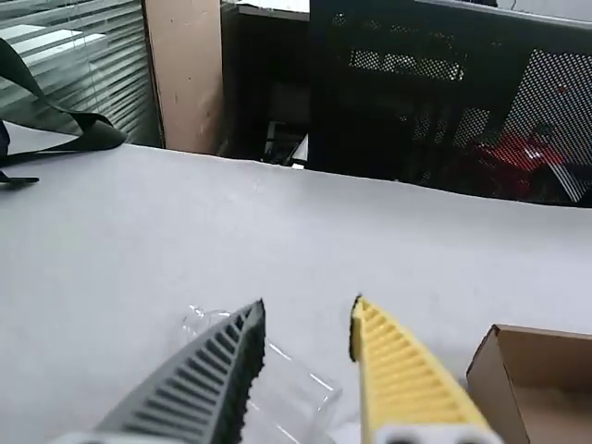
Query: I'd like the distance from the camera to point column 301, row 238. (in metres)
Result: 0.384 m
Query: Find the distance between point column 156, row 69 and the camera. (in metres)
Result: 0.902 m
Query: Can you tell how far point column 561, row 250 is from the camera (metres)?
Result: 0.407 m
